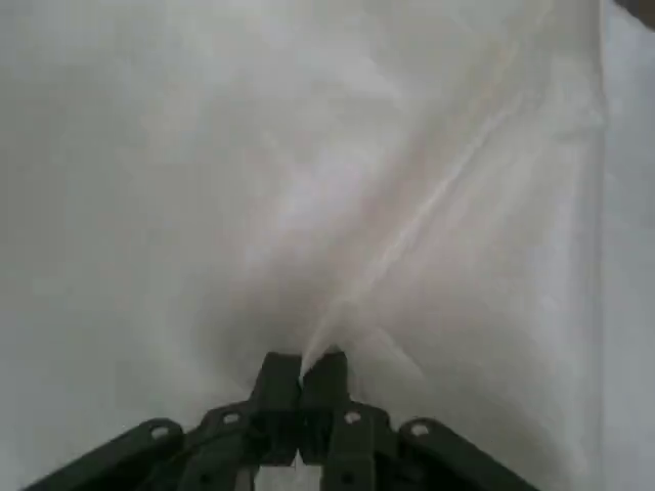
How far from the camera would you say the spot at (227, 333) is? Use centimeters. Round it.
It's roughly 17 cm from the lens.
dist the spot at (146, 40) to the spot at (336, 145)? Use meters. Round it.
About 0.10 m.
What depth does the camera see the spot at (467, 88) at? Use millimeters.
Close to 167 mm.
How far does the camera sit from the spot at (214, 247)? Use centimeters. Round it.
Its depth is about 18 cm.
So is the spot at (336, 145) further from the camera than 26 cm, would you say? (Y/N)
N.
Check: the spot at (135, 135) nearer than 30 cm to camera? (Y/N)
Y.
